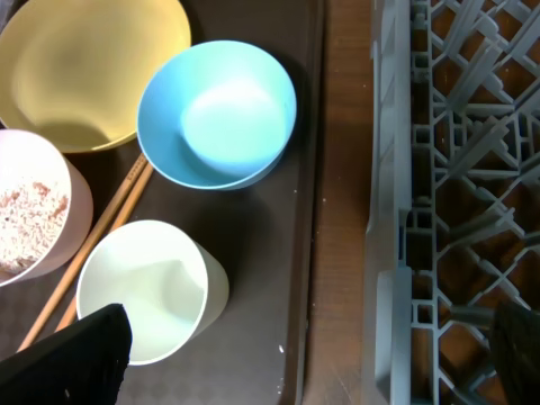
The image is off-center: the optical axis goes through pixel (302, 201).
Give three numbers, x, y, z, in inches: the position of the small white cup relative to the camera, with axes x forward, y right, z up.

(10.1, -4.2, -2.0)

